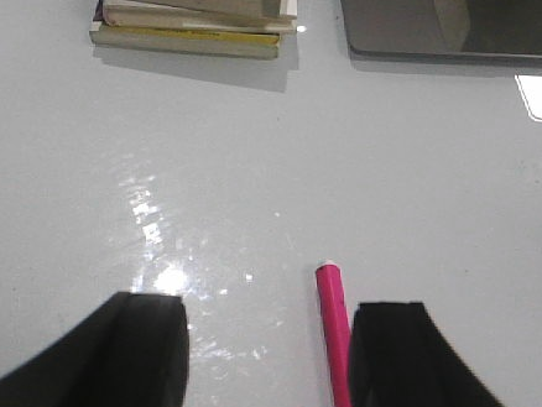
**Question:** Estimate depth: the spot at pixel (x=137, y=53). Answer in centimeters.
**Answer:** 49.9 centimeters.

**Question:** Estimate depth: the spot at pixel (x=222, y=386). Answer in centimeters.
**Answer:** 33.9 centimeters.

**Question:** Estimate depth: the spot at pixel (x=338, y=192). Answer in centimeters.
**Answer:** 43.0 centimeters.

